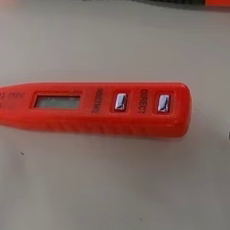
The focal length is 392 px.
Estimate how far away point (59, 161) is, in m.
0.130
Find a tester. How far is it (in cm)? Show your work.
Location: (63, 107)
Endpoints: (45, 84), (45, 130)
Apparent size = 130 - 84 = 46 px
True size ~ 1.6 cm
Depth = focal length * true size / apparent size = 392 * 1.6 / 46 = 13.6 cm
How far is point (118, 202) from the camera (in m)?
0.119
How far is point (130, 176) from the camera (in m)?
0.122
